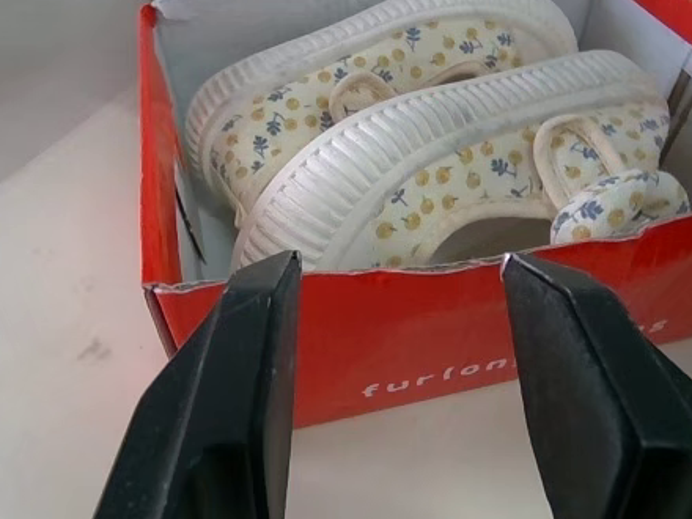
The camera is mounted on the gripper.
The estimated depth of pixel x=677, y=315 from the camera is 7.4 inches.
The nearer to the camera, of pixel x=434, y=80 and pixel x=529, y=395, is pixel x=529, y=395.
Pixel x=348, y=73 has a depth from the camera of 8.2 inches.
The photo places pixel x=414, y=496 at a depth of 6.7 inches.
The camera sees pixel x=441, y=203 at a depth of 6.7 inches.
